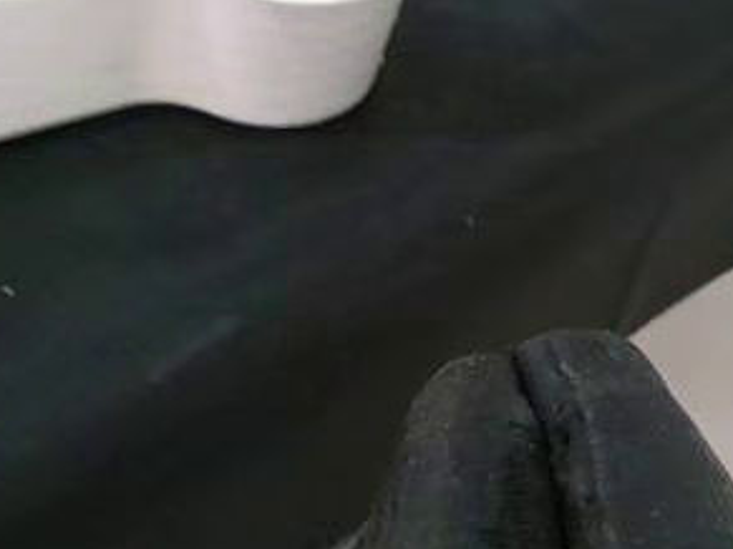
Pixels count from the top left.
Looking at this photo, what's the depth of the point at (x=202, y=79) (centimeters)? Digits only. 23.5
Looking at this photo, what's the depth of the point at (x=505, y=285) (centimeters)? Digits only. 26.4
Looking at this photo, what's the depth of the point at (x=492, y=112) (centimeters)? Digits only. 26.2
Looking at this photo, what's the depth of the point at (x=419, y=197) (centimeters)? Digits only. 24.5
Looking at this photo, what's the depth of the point at (x=243, y=232) (centimeters)? Digits only. 22.7
Looking at this photo, what's the depth of the point at (x=16, y=122) (centimeters)? Digits only. 22.9
